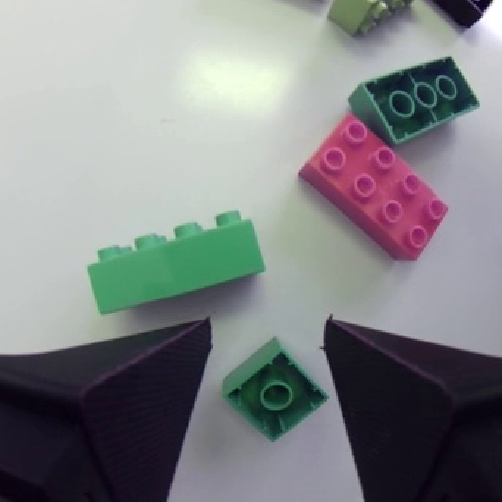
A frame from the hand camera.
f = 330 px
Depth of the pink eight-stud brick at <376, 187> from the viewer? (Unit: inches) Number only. 5.2
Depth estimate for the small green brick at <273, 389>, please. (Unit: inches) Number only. 5.1
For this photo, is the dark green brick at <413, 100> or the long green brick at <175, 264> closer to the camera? long green brick
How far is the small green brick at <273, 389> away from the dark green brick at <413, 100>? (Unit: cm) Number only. 14.3
